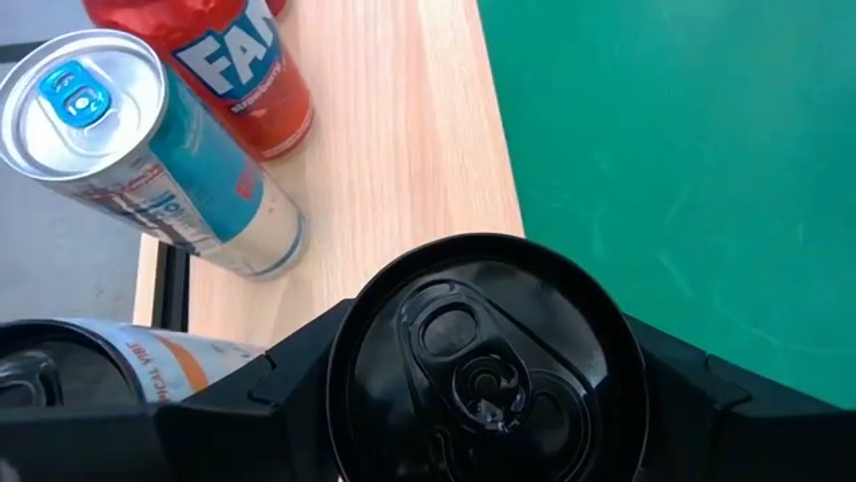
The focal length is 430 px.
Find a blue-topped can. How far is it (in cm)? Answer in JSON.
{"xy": [111, 134], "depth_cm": 13.1}
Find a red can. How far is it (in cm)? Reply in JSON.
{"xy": [211, 38], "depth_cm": 17.9}
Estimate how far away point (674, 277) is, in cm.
27.5
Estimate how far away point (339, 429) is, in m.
0.071
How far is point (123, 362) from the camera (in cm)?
7.8
